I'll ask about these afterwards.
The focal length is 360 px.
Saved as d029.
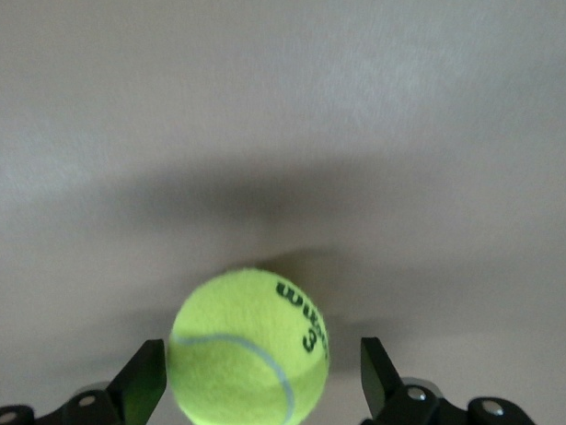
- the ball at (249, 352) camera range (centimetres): 12
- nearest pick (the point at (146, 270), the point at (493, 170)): point at (493, 170)
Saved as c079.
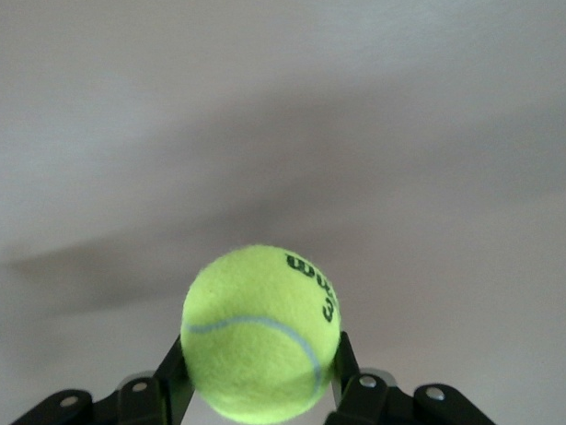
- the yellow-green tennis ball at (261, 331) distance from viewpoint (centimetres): 12
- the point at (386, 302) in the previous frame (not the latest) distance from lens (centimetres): 17
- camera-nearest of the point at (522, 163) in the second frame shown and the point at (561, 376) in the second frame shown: point at (522, 163) in the second frame shown
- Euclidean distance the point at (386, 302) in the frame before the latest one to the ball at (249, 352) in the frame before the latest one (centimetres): 8
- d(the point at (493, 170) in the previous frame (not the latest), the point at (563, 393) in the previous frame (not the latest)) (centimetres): 12
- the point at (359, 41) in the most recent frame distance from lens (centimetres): 25
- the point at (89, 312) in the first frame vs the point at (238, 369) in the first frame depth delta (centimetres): 7
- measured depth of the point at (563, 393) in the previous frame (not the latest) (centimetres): 17
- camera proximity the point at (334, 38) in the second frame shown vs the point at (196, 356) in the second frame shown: point at (196, 356) in the second frame shown
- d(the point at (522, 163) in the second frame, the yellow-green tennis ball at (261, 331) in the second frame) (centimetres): 25
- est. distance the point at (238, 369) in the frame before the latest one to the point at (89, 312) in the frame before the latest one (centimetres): 11
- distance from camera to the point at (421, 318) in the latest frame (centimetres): 34
